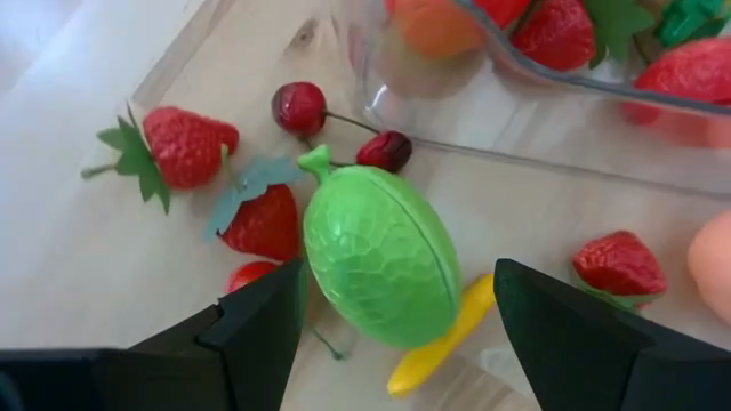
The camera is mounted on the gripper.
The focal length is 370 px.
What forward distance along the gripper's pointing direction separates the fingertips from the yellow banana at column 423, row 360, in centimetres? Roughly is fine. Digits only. 2
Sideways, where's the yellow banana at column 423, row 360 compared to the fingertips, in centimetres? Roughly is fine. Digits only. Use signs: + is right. 1
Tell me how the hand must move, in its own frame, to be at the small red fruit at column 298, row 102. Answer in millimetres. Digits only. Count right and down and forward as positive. -38, -45, 57
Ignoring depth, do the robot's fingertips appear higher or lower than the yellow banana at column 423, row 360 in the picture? higher
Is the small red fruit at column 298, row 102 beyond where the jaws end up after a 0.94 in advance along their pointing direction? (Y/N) Y
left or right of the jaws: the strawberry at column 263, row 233 left
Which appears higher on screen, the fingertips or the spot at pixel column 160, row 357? the fingertips
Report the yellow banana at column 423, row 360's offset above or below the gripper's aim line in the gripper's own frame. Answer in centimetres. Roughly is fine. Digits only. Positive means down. 5
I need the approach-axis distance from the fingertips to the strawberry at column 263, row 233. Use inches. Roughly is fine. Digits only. 1
